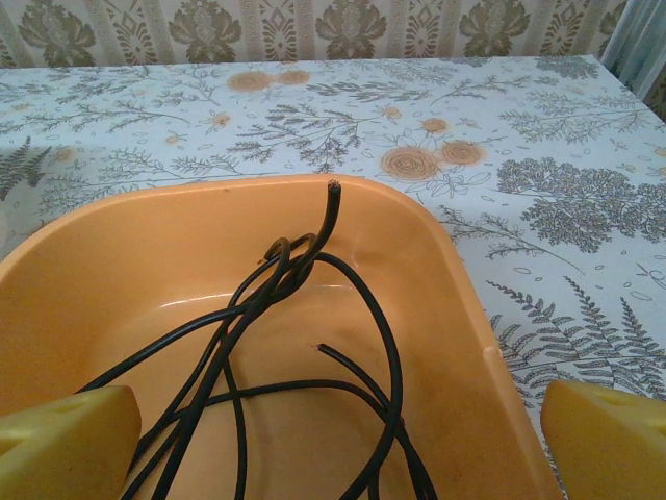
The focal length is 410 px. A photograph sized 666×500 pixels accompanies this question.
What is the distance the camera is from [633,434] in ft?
0.219

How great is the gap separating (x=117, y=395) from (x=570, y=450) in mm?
97

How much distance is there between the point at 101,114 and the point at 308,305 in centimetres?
26.4

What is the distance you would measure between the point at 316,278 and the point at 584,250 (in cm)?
15.5

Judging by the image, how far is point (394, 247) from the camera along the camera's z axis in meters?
0.170

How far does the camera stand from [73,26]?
382 mm

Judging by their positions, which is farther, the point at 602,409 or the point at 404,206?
the point at 404,206

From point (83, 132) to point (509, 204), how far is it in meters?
0.321

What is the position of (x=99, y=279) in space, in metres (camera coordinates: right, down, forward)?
(-0.102, 0.013, 0.174)

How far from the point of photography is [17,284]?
142 millimetres

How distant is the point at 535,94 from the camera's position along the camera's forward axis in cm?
35.4

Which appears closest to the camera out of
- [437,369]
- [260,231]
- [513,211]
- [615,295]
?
[437,369]

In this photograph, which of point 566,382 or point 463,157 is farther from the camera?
point 463,157

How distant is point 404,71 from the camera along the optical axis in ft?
1.253

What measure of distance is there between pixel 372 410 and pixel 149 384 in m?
0.097

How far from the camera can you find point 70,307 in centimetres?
16.4

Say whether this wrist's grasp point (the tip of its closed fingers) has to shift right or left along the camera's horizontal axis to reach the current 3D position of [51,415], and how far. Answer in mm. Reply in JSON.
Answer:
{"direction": "left", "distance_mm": 56}

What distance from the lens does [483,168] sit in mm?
283

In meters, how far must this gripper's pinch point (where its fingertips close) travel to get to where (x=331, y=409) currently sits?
0.082

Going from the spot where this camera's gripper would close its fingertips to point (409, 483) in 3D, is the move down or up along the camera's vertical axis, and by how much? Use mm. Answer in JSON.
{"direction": "down", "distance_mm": 51}

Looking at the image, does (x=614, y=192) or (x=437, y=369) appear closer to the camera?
(x=437, y=369)

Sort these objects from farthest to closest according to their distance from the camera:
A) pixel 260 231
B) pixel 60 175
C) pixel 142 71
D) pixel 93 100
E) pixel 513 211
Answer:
pixel 142 71 → pixel 93 100 → pixel 60 175 → pixel 513 211 → pixel 260 231

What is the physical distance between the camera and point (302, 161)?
28.9 cm

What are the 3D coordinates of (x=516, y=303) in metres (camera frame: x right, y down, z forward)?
(0.093, 0.028, 0.208)

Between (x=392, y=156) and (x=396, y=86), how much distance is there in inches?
4.16

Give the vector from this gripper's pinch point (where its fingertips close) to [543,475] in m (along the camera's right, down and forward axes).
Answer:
(0.048, 0.018, 0.001)

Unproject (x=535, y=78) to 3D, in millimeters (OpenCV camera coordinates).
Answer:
(185, -158, 373)
